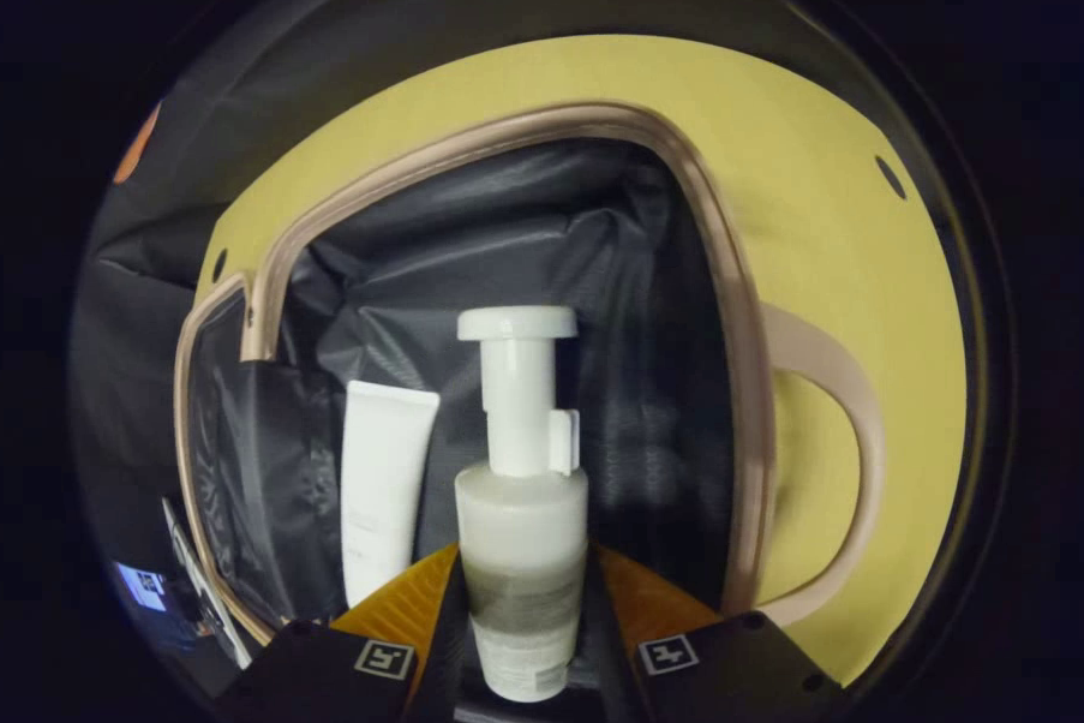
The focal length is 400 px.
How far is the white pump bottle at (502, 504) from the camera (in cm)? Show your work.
Actual span ≈ 3.5 cm
Opposite edges: (457, 504), (586, 504)
Span in pixels = 586 − 457 = 129 px
Depth = focal length × actual span / span in pixels = 400 × 3.5 / 129 = 10.9 cm
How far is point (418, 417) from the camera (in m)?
0.211
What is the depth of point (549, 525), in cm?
10.0
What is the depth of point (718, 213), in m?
0.105
